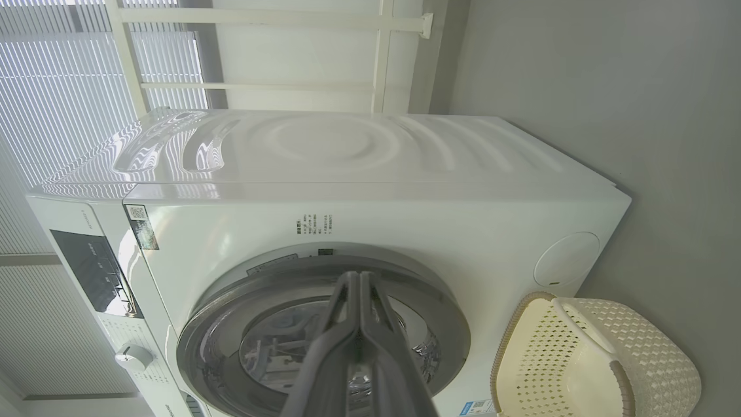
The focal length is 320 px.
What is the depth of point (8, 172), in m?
1.310
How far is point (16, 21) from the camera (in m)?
1.044
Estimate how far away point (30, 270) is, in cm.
154.8
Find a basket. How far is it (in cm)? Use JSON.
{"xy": [596, 381], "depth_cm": 53.4}
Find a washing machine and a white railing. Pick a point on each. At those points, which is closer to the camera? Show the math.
Washing machine: at (212, 217), depth ≈ 40.9 cm
White railing: at (384, 22), depth ≈ 106.8 cm
Comparison: 40.9 < 106.8
Answer: washing machine
